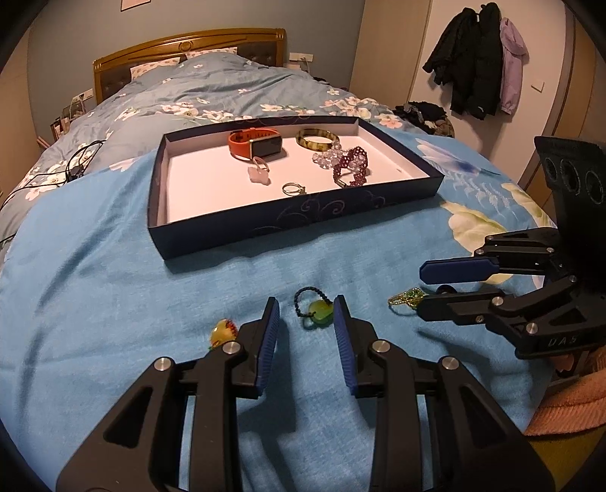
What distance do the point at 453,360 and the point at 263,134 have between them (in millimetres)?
307

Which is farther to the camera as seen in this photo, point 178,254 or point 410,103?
point 410,103

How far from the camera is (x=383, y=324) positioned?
0.136 meters

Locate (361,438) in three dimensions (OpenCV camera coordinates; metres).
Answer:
(0.029, 0.101, 0.087)

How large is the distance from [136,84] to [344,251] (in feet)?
6.396

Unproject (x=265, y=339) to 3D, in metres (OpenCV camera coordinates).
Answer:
(-0.016, 0.039, 0.088)

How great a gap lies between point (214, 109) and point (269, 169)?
2.203ft

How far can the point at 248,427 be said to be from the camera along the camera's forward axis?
0.282 feet

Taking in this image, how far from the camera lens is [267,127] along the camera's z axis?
11.39 inches

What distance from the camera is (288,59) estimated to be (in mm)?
1785

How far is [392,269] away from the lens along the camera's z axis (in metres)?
0.169

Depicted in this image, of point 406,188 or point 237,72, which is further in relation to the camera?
point 237,72

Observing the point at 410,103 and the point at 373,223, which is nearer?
the point at 373,223

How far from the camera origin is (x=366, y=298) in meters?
0.149

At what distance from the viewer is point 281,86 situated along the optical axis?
3.224 feet

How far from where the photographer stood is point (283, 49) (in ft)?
5.316

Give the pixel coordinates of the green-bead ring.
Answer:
(316,312)

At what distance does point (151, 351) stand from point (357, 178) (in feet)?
0.803
